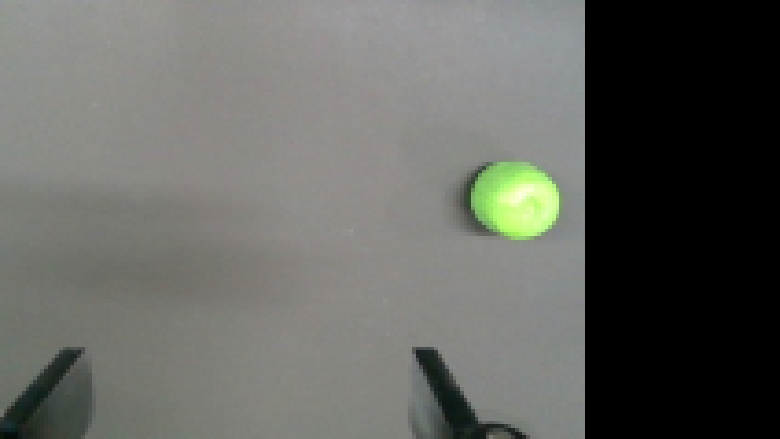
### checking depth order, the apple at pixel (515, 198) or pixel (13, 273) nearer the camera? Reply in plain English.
Of pixel (13, 273) and the apple at pixel (515, 198), the one nearer the lens is the apple at pixel (515, 198).

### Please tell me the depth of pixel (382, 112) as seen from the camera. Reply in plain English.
The camera sees pixel (382, 112) at a depth of 53.3 centimeters.

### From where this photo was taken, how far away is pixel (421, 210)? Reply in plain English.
By my estimate, pixel (421, 210) is 56.2 centimeters from the camera.

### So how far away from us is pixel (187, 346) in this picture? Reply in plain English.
Seen from the camera, pixel (187, 346) lies at a depth of 60.8 centimeters.

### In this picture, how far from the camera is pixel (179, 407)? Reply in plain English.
By my estimate, pixel (179, 407) is 62.9 centimeters from the camera.

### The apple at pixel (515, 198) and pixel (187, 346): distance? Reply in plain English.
distance from the apple at pixel (515, 198) to pixel (187, 346) is roughly 37.2 centimeters

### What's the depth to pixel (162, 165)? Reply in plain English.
Pixel (162, 165) lies at roughly 54.9 centimeters from the camera.

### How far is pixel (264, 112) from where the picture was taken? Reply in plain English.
By my estimate, pixel (264, 112) is 53.4 centimeters from the camera.

